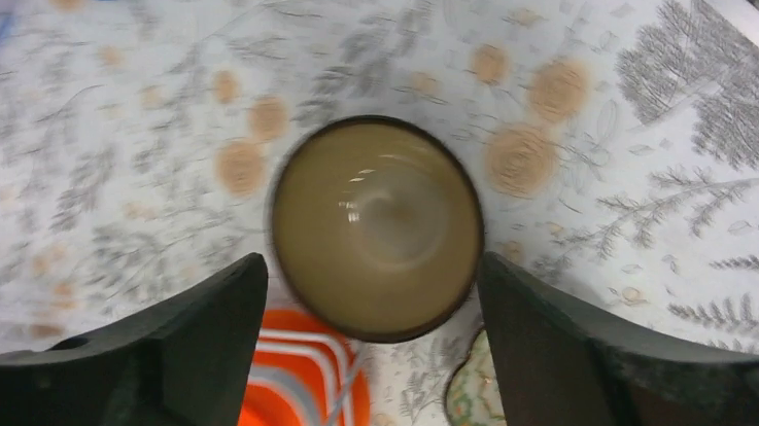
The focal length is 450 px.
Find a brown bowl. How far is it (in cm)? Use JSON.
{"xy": [377, 223], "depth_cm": 26.9}
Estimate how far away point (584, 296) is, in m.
0.244
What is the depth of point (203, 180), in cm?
31.7
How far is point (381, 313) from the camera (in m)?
0.236
